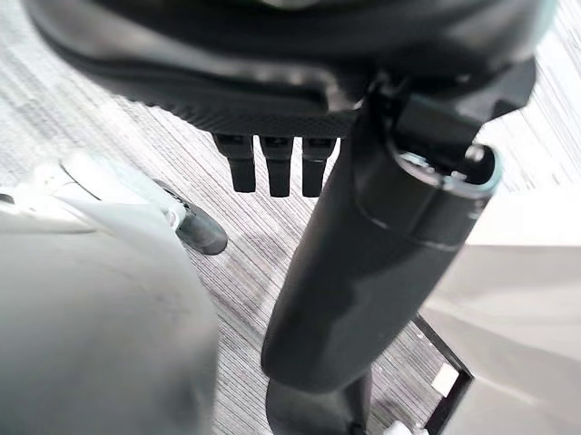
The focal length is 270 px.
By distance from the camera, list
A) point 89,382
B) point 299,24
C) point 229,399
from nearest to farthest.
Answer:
point 299,24 < point 89,382 < point 229,399

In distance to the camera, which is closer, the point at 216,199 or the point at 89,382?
the point at 89,382

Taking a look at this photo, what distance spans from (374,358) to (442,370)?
2.413ft

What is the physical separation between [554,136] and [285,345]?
1.09 meters

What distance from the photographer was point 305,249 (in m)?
0.07

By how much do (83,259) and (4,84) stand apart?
22.49 inches

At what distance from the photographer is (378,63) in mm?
49

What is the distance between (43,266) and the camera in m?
0.10

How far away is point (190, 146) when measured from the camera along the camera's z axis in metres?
0.54

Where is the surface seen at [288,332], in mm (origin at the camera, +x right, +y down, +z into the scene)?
(-4, 28, 72)

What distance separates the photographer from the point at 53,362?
0.06 meters

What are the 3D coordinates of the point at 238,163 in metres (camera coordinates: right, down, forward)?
(-0.031, -0.031, 0.134)

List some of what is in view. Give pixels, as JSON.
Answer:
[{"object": "floor", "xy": [136, 146]}]

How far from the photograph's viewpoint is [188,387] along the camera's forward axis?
13.2cm

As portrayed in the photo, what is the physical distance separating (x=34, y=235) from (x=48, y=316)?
107 mm

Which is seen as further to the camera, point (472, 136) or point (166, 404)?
point (166, 404)

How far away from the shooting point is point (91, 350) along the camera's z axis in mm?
73

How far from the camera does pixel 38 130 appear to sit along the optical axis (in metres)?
0.47
